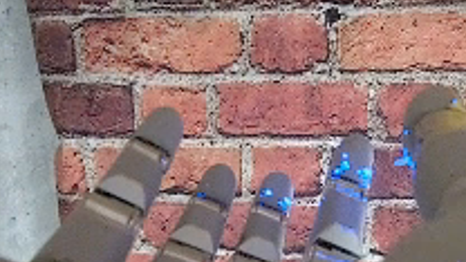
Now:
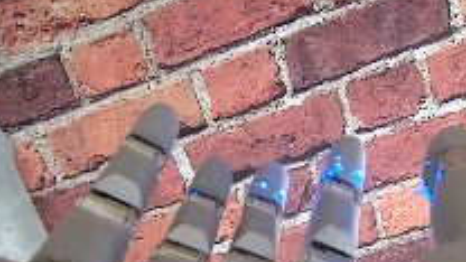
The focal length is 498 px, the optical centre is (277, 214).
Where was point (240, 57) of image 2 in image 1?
[291, 148]
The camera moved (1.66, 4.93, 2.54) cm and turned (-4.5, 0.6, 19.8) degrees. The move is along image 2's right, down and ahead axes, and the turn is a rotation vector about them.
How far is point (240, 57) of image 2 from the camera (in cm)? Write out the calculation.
Same point in image 1: (291, 148)
Lens distortion: small, but non-square pixels can throw off triangulation
Estimated depth ≈ 56.6 cm
